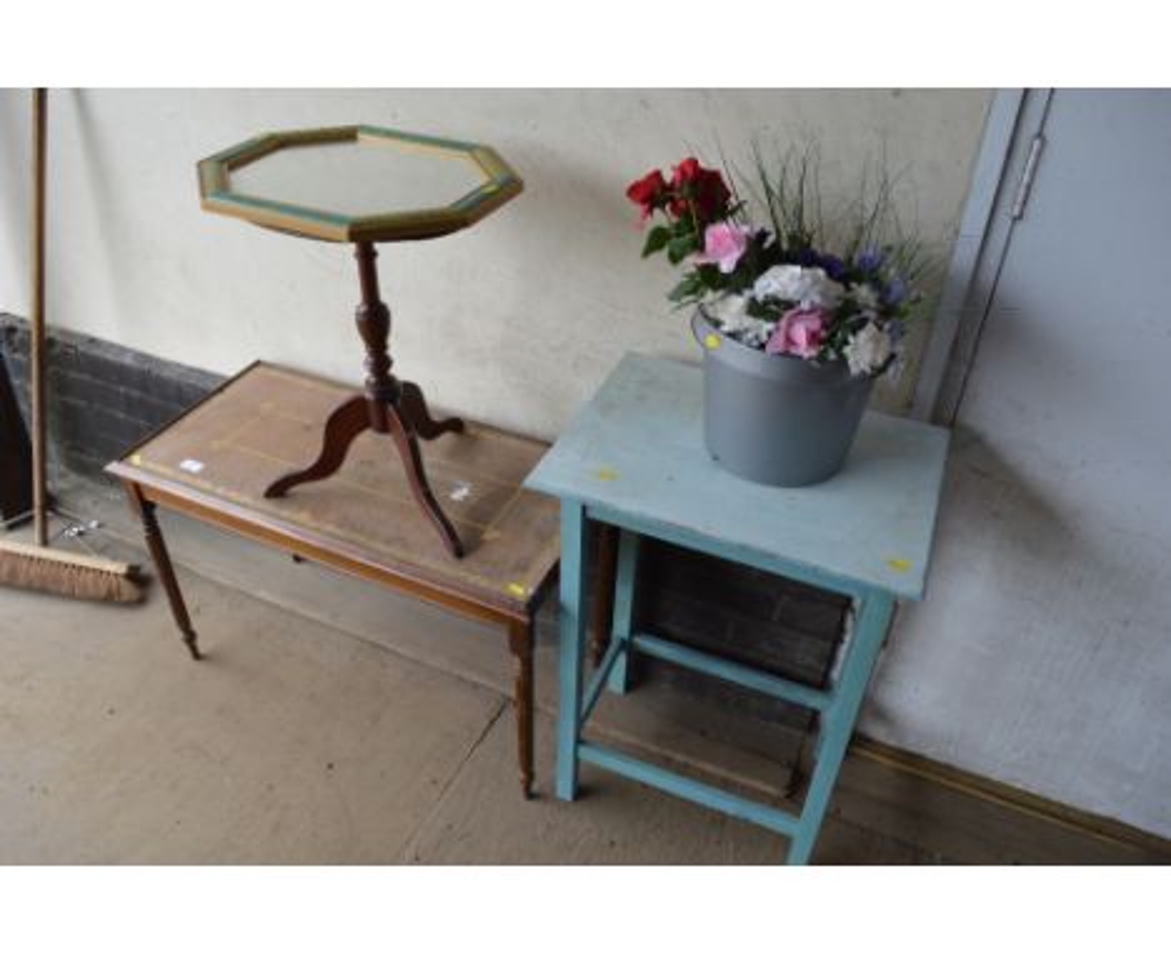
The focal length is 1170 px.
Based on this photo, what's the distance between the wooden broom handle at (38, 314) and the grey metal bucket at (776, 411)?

Going straight from the wooden broom handle at (38, 314) to the grey metal bucket at (776, 411) covers 1.7 m.

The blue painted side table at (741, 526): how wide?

Width-wise, the blue painted side table at (741, 526) comes in at 0.6 m.

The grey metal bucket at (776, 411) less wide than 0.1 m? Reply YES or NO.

NO.

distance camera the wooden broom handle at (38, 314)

The camera's distance to the wooden broom handle at (38, 314) comes out to 2.5 m.

